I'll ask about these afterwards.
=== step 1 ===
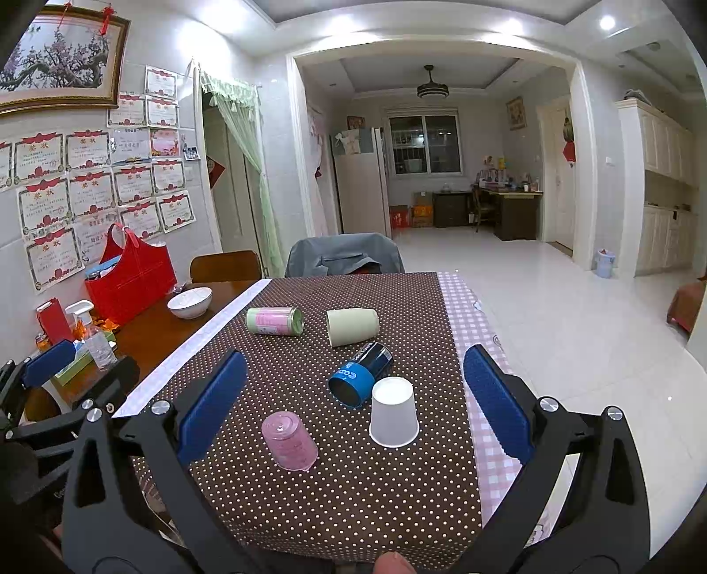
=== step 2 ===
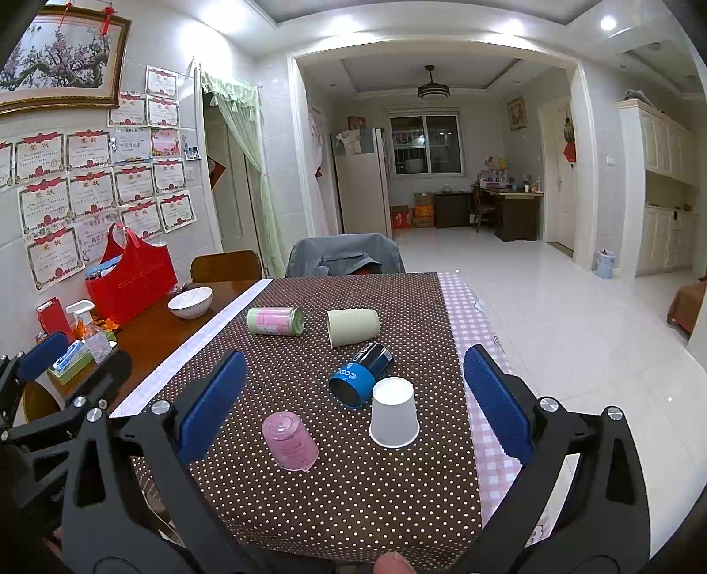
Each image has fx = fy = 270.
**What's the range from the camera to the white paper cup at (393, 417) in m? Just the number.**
0.31

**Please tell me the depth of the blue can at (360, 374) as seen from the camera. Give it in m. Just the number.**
0.40

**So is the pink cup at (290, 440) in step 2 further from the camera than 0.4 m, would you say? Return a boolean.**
false

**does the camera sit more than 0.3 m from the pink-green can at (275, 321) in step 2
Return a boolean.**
true

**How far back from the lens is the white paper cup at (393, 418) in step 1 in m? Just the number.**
0.31

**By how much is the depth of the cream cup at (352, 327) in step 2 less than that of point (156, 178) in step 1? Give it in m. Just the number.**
0.56

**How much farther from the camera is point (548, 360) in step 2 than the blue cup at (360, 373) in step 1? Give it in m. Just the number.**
0.88

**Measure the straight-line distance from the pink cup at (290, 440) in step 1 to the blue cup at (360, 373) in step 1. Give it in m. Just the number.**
0.15

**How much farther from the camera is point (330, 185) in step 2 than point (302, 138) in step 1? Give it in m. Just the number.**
1.14

